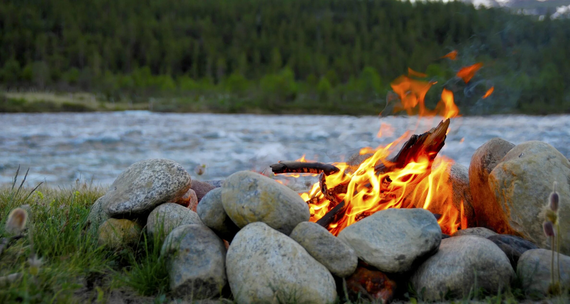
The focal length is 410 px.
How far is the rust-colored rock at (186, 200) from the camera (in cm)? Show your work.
Edge pixels: (175, 201), (196, 211)
Physical size ≈ 22.5 cm
Size in the image = √((196 − 175)² + (211 − 201)²) = 23 px
Distance = focal length × physical size / size in the image = 410 × 22.5 / 23 = 401.1 cm
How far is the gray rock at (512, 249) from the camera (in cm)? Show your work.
Edge pixels: (487, 238), (516, 266)
Physical size ≈ 29.7 cm
Size in the image = √((516 − 487)² + (266 − 238)²) = 40 px
Distance = focal length × physical size / size in the image = 410 × 29.7 / 40 = 304.4 cm
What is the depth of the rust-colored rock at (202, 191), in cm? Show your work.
Edge pixels: (198, 201), (215, 186)
Physical size ≈ 25.8 cm
Size in the image = √((215 − 198)² + (201 − 186)²) = 23 px
Distance = focal length × physical size / size in the image = 410 × 25.8 / 23 = 459.9 cm
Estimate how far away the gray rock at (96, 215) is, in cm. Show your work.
Edge pixels: (103, 195), (94, 234)
Physical size ≈ 35.2 cm
Size in the image = √((103 − 94)² + (234 − 195)²) = 40 px
Distance = focal length × physical size / size in the image = 410 × 35.2 / 40 = 360.8 cm
